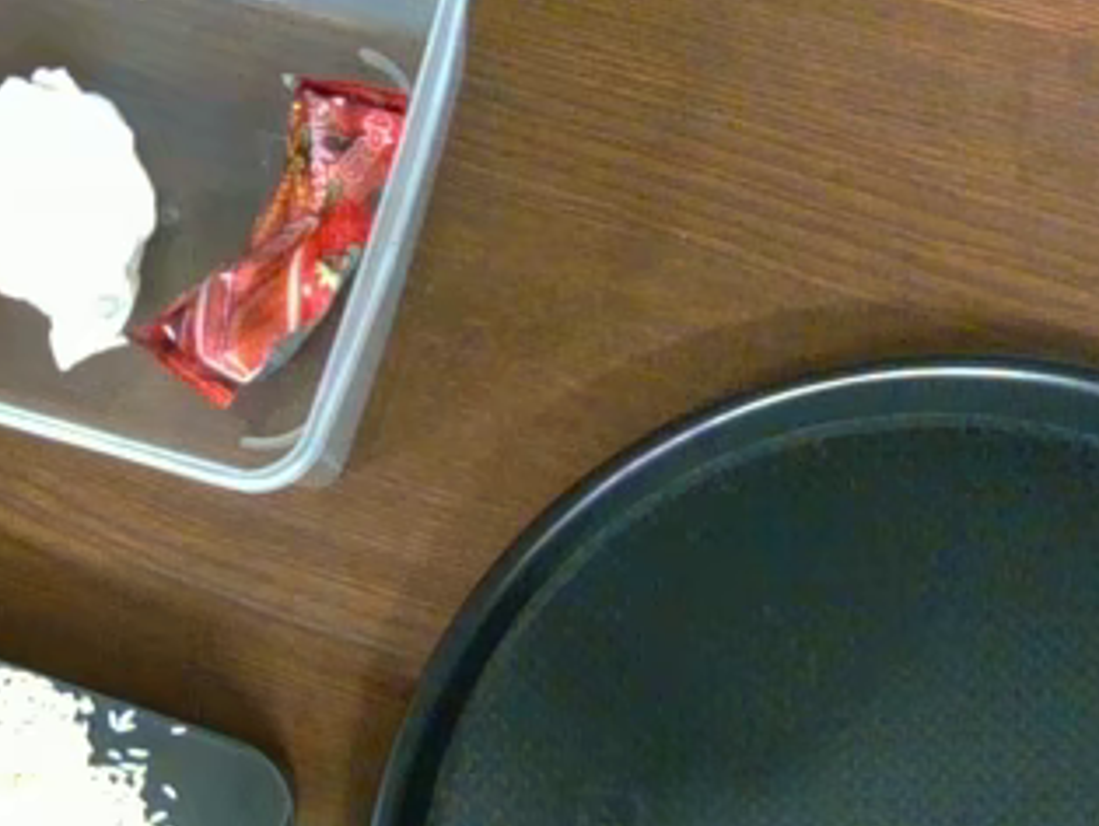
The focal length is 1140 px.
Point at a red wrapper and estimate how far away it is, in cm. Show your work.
Pixel: (222, 337)
Edges: (189, 381), (385, 87)
Size in the image = √((385 - 189)² + (381 - 87)²) = 353 px
Real size ≈ 11.7 cm
Depth = focal length × real size / size in the image = 1140 × 11.7 / 353 = 37.8 cm
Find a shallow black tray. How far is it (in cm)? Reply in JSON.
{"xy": [845, 670], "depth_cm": 37.2}
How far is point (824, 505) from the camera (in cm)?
37.5
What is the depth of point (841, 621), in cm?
37.3
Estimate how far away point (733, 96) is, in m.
0.392
